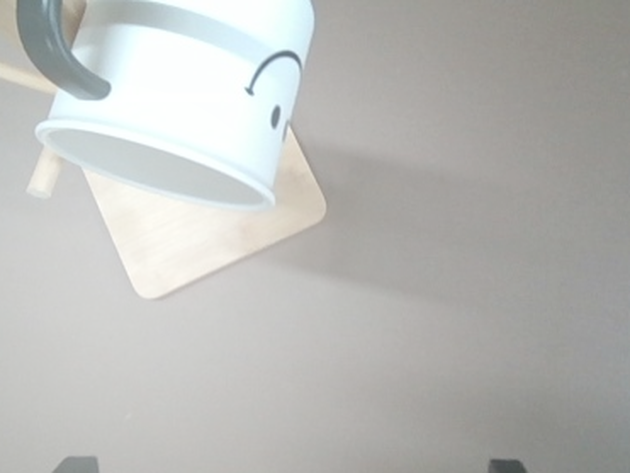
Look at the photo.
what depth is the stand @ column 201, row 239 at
The depth at the stand @ column 201, row 239 is 51.1 centimetres.
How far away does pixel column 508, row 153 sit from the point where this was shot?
Pixel column 508, row 153 sits 51.1 centimetres from the camera.
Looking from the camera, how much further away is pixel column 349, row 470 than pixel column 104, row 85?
The depth gap between pixel column 104, row 85 and the farther pixel column 349, row 470 is 26.6 centimetres.
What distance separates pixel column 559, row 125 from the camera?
The camera sees pixel column 559, row 125 at a depth of 51.2 centimetres.
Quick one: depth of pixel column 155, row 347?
The estimated depth of pixel column 155, row 347 from the camera is 50.8 centimetres.
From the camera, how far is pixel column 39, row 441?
The estimated depth of pixel column 39, row 441 from the camera is 50.5 centimetres.
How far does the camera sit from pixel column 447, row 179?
Looking through the camera, pixel column 447, row 179 is about 51.2 centimetres away.
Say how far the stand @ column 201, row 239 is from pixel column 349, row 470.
The direct distance between the stand @ column 201, row 239 and pixel column 349, row 470 works out to 20.7 centimetres.
